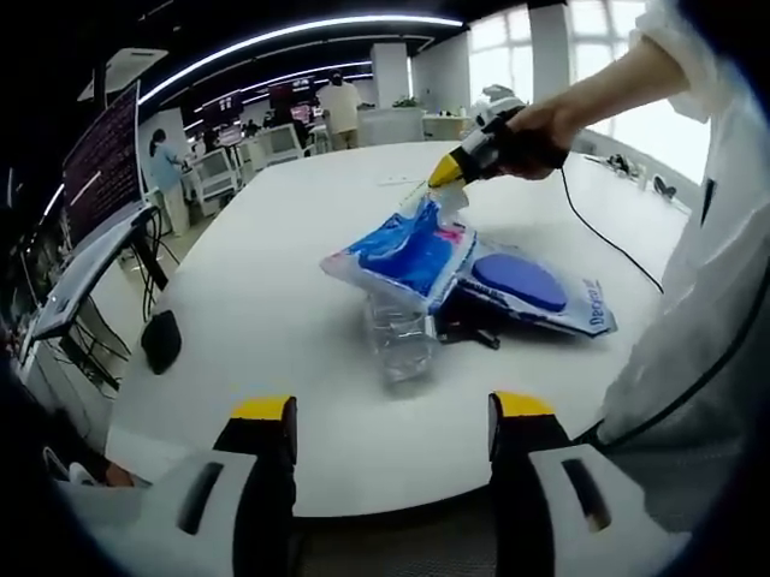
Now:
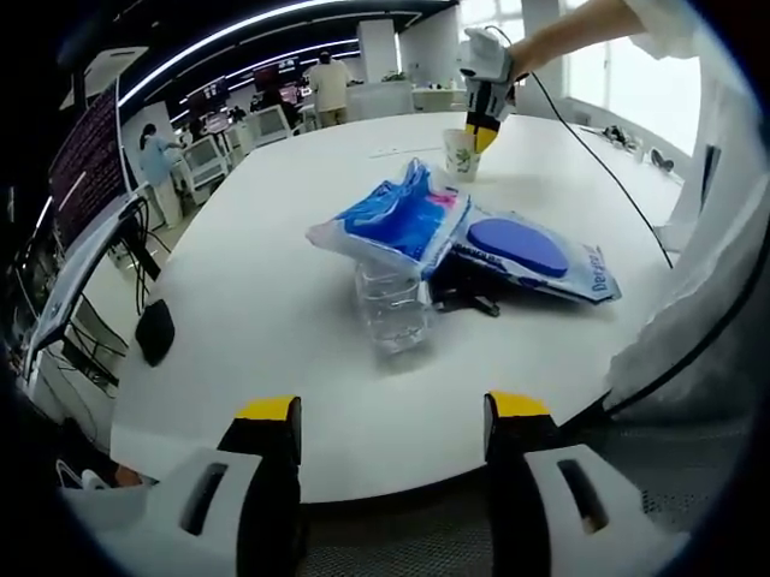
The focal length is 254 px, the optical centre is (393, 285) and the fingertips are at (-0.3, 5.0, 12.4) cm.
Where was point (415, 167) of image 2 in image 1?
[426, 203]
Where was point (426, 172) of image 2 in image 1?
[435, 208]
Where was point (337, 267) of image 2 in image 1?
[347, 295]
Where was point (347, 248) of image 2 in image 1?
[359, 280]
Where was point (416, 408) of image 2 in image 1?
[419, 432]
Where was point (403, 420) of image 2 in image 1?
[405, 443]
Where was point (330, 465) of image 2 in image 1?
[332, 483]
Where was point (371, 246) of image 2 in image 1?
[383, 281]
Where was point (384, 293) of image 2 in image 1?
[392, 324]
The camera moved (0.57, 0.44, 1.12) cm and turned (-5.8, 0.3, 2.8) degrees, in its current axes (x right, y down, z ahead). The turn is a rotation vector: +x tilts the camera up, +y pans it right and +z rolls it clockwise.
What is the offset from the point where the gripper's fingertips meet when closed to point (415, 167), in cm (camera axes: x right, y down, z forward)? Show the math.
Same point in image 1: (426, 203)
Lens distortion: small
Corrected for the turn = (426, 203) rotated by (5.8, -0.3, -2.8) degrees = (421, 172)
Shift in x = 421 - 415 = 6 px, too small to triangulate
Estimated depth: about 22.3 cm
Right of the camera: about 2.1 cm
Down from the camera: about -11.3 cm
Offset = (right, down, depth) - fingertips = (2.1, -11.3, 22.3) - (-0.3, 5.0, 12.4) = (2.4, -16.3, 9.9) cm
Between the fingers? no
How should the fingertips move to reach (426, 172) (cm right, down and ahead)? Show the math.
Same point in image 1: (435, 208)
Lens distortion: small
Corrected for the turn = (435, 208) rotated by (5.8, -0.3, -2.8) degrees = (431, 177)
Shift in x = 431 - 426 = 5 px, too small to triangulate
Estimated depth: about 23.3 cm
Right of the camera: about 3.3 cm
Down from the camera: about -11.3 cm
Offset = (right, down, depth) - fingertips = (3.3, -11.3, 23.3) - (-0.3, 5.0, 12.4) = (3.6, -16.3, 10.9) cm
Between the fingers? no
